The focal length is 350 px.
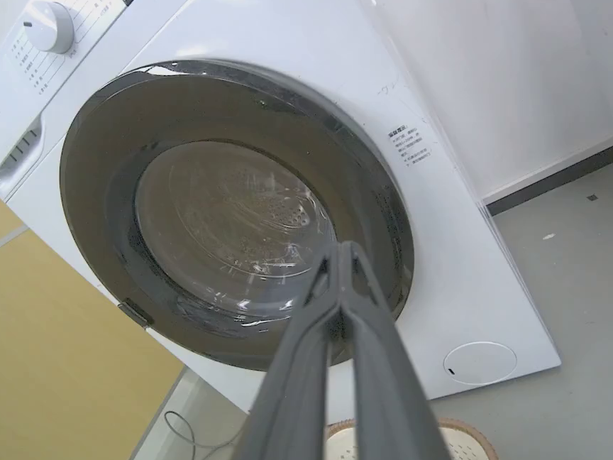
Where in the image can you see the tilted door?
(101, 193)

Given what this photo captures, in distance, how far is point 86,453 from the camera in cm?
98.3

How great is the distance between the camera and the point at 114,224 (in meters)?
0.525

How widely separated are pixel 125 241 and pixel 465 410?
0.627 metres

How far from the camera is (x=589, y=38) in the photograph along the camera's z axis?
0.548m

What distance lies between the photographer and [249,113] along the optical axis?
37.1cm

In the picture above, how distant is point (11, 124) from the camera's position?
20.49 inches

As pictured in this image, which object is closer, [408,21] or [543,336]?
[543,336]

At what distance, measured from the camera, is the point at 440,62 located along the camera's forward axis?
0.764 metres

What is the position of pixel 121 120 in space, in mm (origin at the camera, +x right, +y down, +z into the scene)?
(-211, -126, 416)

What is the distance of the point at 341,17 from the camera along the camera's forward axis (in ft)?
1.090

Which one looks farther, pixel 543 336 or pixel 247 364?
pixel 247 364

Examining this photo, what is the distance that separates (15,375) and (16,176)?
0.664m

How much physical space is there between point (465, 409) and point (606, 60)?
2.106ft

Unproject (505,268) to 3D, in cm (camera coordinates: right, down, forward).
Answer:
(26.3, 5.1, 44.0)

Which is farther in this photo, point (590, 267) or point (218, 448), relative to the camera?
point (218, 448)

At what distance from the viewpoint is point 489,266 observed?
1.450ft

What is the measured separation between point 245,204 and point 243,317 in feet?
0.661
